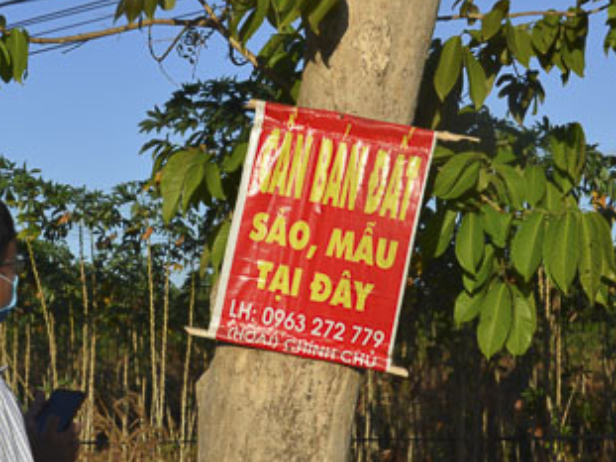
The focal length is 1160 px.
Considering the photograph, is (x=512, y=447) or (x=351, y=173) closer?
(x=351, y=173)

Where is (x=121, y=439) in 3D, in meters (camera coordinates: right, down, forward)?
(-0.97, 1.09, 5.99)

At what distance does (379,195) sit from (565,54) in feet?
2.49

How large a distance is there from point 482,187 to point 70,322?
4.80m

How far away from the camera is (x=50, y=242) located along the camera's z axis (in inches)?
253

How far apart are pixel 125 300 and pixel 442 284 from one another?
107 inches

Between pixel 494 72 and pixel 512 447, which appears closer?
pixel 494 72

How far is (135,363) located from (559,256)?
17.3ft

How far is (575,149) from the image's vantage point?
3.16 meters

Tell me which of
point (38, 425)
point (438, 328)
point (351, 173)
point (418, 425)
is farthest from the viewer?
point (418, 425)

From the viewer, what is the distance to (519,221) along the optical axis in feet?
9.75

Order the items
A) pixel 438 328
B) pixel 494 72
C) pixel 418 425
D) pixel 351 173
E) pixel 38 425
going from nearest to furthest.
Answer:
pixel 38 425 < pixel 351 173 < pixel 494 72 < pixel 438 328 < pixel 418 425

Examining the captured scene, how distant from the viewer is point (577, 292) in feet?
20.1

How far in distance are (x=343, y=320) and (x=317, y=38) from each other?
27.3 inches

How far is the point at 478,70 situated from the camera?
3018 millimetres

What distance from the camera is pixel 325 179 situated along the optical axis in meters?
2.78

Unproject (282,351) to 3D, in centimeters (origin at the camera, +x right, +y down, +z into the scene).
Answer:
(-6, 28, 272)

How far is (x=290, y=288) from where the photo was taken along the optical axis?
2757 mm

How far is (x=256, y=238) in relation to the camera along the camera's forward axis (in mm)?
2759

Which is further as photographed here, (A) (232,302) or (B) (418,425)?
(B) (418,425)

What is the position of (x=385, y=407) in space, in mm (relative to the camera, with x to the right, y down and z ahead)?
(492, 1127, 7455)

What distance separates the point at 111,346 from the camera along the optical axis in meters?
7.83

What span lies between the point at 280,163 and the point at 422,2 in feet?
1.74
